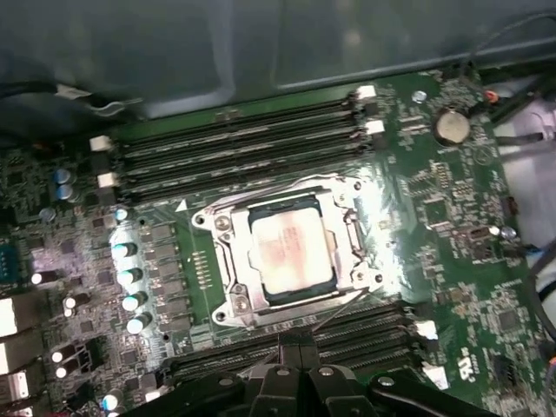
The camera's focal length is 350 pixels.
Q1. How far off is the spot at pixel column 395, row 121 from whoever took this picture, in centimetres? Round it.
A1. Around 21 cm.

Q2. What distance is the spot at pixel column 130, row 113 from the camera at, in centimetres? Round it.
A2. I'd estimate 19 cm.

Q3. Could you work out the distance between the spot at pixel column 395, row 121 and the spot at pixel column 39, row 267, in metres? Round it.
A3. They're about 0.22 m apart.

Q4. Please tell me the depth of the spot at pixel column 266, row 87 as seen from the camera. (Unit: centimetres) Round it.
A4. 19 cm.

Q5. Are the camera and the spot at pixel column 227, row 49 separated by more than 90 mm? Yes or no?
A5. yes

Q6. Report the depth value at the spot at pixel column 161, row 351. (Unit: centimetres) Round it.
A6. 19 cm, roughly.

